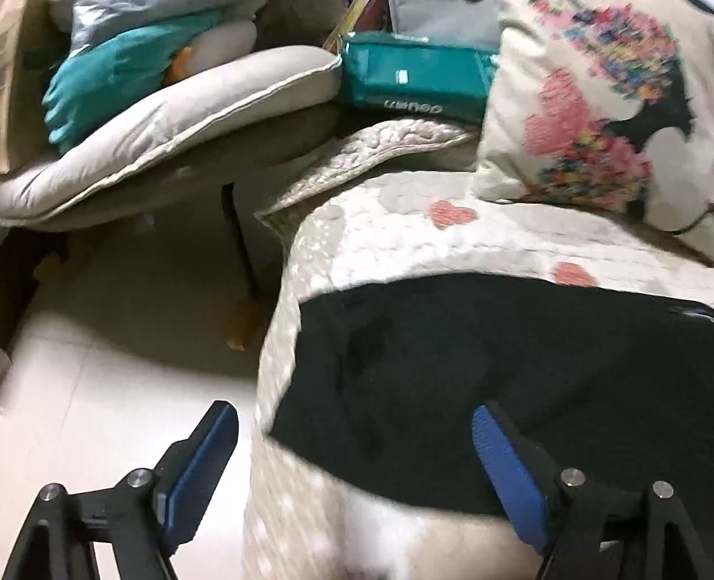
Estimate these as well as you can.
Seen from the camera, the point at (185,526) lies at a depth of 60 mm.
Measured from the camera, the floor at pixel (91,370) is 541 mm away.
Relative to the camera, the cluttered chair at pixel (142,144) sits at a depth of 256 mm.
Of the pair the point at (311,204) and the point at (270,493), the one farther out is the point at (311,204).
